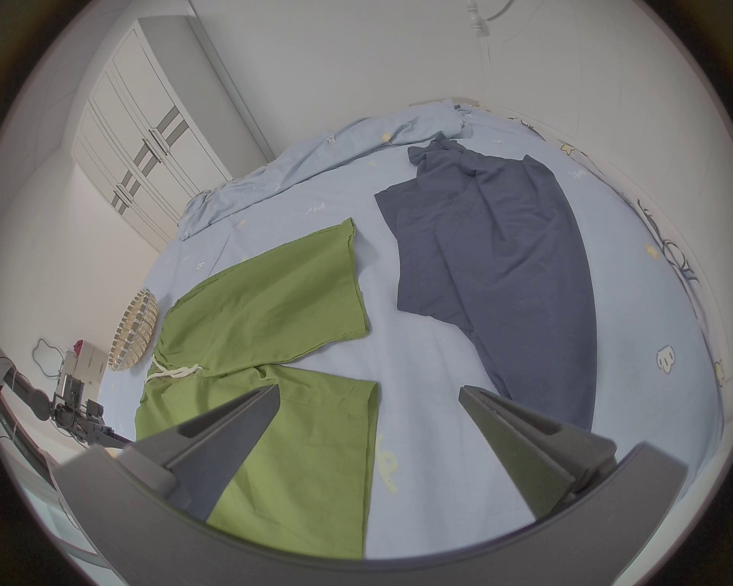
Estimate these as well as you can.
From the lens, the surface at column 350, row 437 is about 6in away.
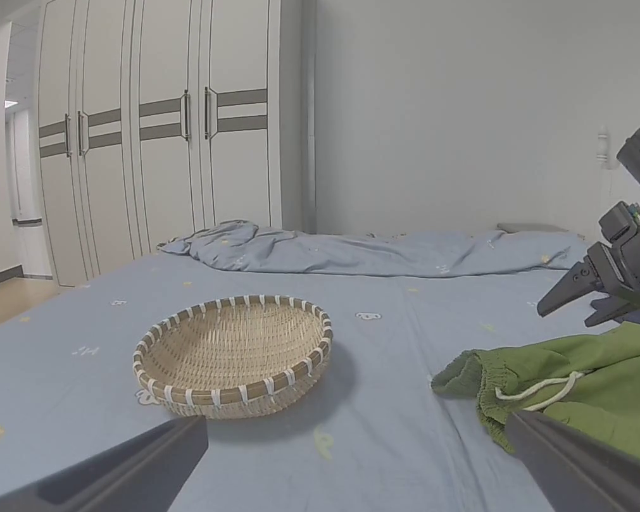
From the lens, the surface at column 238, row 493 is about 11in away.
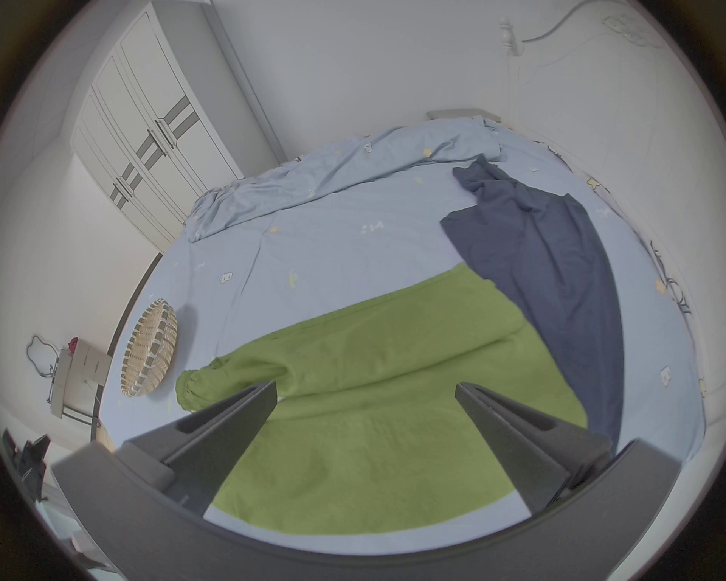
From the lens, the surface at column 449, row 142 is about 19in away.
